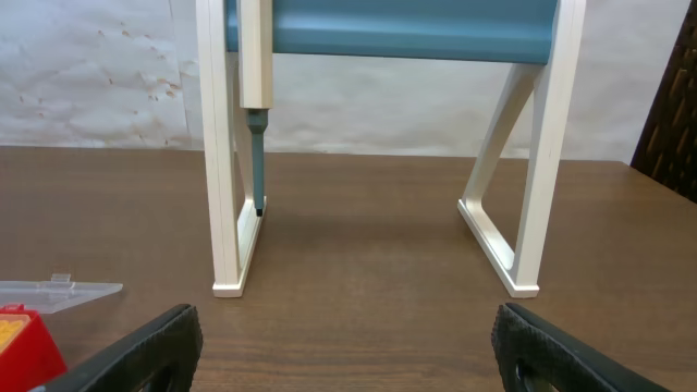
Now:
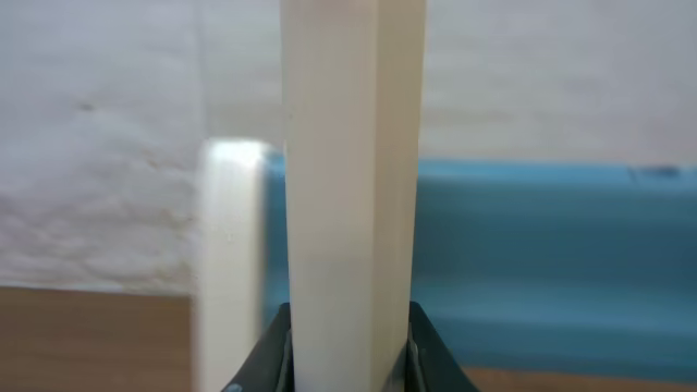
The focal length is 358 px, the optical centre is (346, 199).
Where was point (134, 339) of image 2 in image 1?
[123, 172]
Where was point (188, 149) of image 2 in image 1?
[155, 20]
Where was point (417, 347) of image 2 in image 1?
on the gripper
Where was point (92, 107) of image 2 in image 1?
out of view
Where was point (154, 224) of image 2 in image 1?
[129, 86]
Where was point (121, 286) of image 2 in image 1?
[103, 143]
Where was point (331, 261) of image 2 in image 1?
out of view
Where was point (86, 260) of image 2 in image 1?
[71, 120]
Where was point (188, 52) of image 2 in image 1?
out of view
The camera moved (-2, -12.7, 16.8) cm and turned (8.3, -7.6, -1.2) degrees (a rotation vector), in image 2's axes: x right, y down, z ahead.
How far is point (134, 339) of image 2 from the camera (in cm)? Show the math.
Match in image 1: (123, 172)
Lens distortion: small
Corrected for the turn = (123, 172) rotated by (-8.3, 7.6, 1.2) degrees = (185, 220)
Disparity in y = 220 - 339 = -119 px
Pixels from centre = 220 - 199 = 21 px
Depth = (focal length * move down - pixels from centre * move ahead) / disparity = (358 * (-12.7) - 21 * 16.8) / (-119) = (-4546.6 - 352.8) / (-119) = -4899.4 / (-119) = 41.2 cm
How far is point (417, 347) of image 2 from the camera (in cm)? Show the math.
Match in image 1: it moves with the camera, so can't triangulate
Estimated depth: about 7.7 cm
